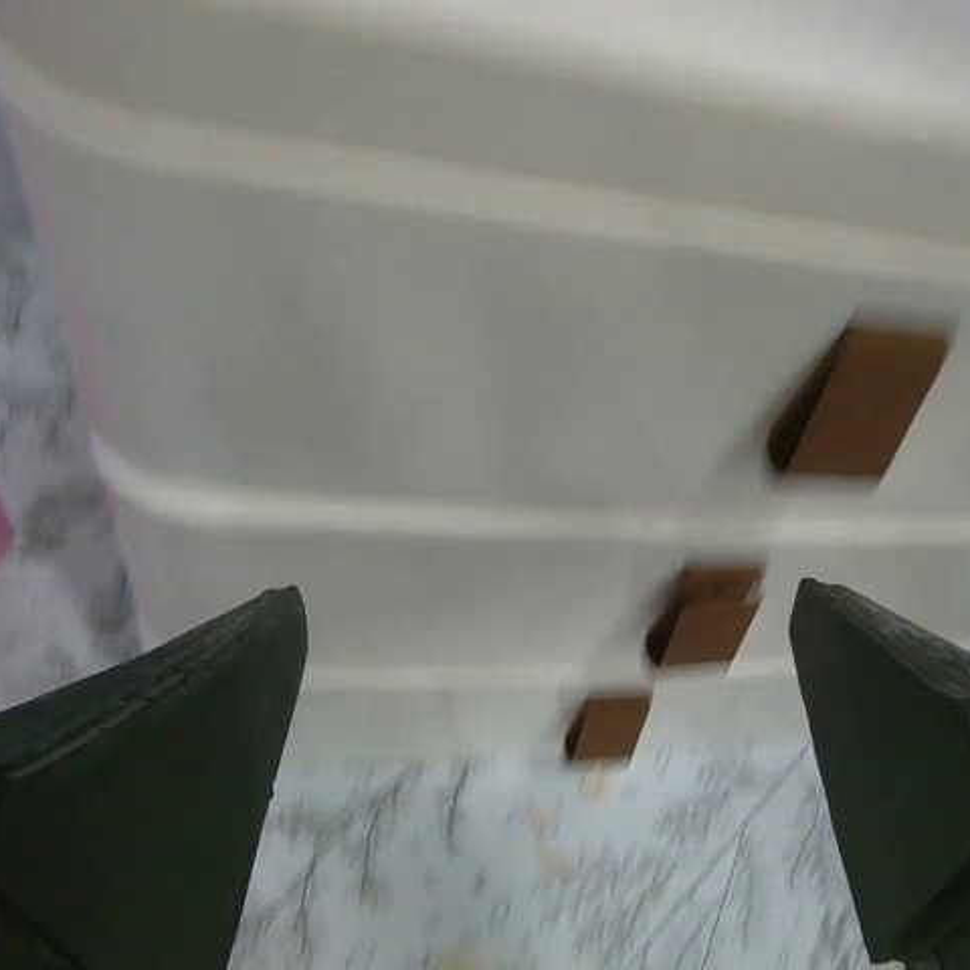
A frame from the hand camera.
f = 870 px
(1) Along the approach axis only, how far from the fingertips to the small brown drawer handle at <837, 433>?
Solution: 25 mm
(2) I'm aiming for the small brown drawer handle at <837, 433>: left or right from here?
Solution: right
